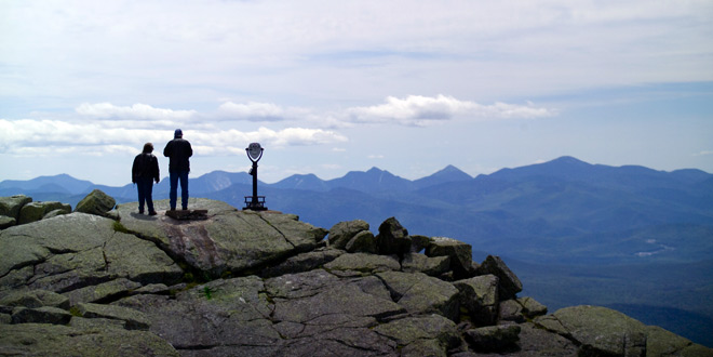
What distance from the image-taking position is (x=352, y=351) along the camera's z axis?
17594mm

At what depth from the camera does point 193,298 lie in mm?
21469

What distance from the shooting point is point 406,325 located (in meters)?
19.5

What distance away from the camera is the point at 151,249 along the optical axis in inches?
953

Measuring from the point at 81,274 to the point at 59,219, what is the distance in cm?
505

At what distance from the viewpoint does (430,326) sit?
19516mm

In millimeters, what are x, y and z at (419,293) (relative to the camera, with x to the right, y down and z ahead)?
(2656, 4835, 22172)

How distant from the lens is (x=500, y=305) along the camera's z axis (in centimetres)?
2405

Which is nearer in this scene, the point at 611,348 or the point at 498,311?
the point at 611,348

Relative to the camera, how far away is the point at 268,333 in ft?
61.7

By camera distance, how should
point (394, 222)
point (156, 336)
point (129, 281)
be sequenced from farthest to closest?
point (394, 222)
point (129, 281)
point (156, 336)

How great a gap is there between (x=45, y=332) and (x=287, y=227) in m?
14.5

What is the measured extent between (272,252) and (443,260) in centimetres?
835

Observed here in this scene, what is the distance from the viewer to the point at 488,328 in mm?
19797

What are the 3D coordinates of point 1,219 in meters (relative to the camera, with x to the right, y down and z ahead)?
(-17.84, 2.04, 26.53)

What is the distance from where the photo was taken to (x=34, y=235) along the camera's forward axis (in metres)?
23.7

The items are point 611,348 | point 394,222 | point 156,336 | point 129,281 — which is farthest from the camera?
point 394,222

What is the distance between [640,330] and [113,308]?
20.2m

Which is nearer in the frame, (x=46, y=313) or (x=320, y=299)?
(x=46, y=313)

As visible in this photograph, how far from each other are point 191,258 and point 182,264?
1.64 feet

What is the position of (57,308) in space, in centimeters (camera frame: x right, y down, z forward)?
(-954, 416, 1684)

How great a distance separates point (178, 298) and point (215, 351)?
490 cm

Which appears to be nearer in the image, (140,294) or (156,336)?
(156,336)
